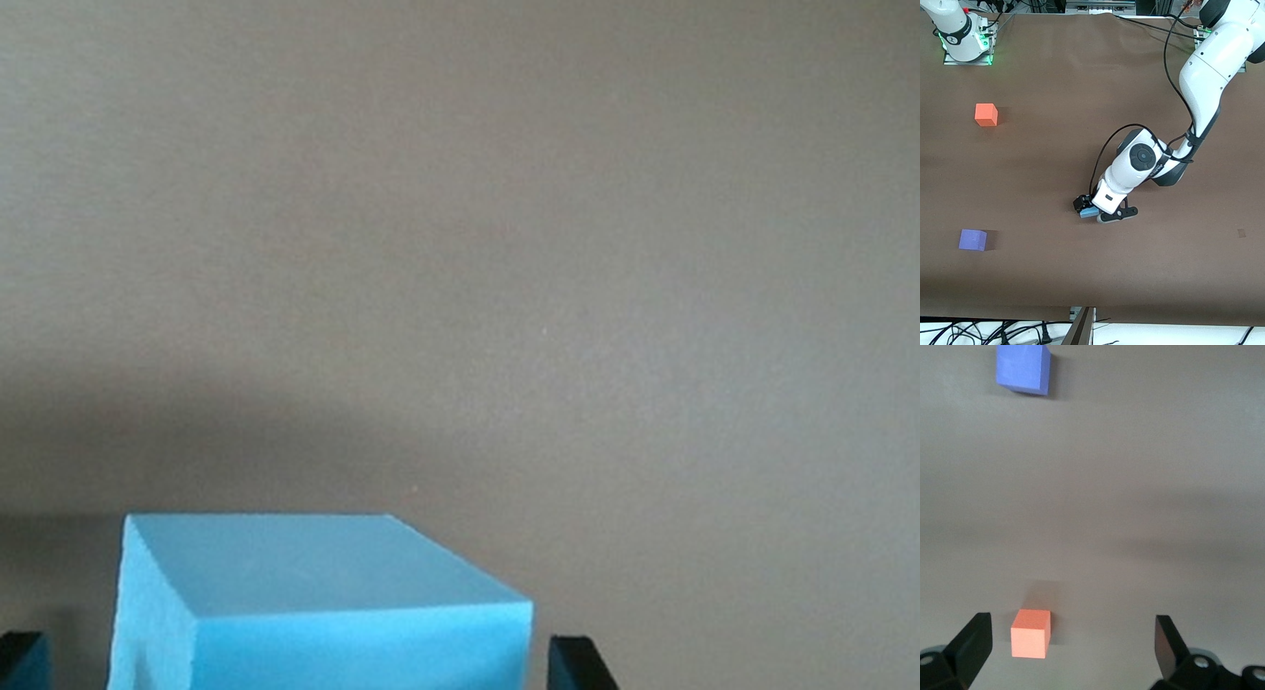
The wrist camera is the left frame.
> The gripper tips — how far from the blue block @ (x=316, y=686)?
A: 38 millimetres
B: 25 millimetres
A
